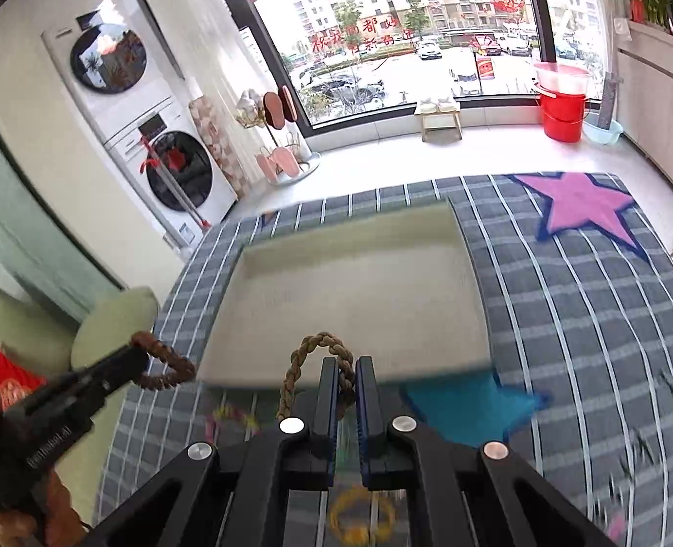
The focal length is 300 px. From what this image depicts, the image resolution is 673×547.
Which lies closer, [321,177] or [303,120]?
[321,177]

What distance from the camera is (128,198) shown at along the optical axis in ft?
2.967

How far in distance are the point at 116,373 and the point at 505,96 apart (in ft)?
6.945

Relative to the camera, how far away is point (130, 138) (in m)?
1.122

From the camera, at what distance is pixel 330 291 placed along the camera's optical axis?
33.7cm

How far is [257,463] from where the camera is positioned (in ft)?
0.191

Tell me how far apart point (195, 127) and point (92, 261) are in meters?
1.163

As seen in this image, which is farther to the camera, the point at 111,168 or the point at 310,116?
the point at 310,116

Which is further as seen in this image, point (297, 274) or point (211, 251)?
point (211, 251)

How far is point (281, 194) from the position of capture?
1.777 metres

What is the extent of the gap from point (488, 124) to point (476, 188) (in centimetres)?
166.3

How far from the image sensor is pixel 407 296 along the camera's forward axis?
0.296 m

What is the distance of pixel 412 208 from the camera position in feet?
1.126

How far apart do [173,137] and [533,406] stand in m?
1.853

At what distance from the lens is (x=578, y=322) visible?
20.6 centimetres

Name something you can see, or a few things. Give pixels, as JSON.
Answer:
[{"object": "spiral tie", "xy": [167, 366]}, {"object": "tan braided rope bracelet", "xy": [304, 363]}, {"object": "yellow cord ring", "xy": [359, 519]}]

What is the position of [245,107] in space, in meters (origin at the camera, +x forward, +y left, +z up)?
(1.532, 0.545, 0.995)

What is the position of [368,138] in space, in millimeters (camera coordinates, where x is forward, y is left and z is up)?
(1883, -213, 918)
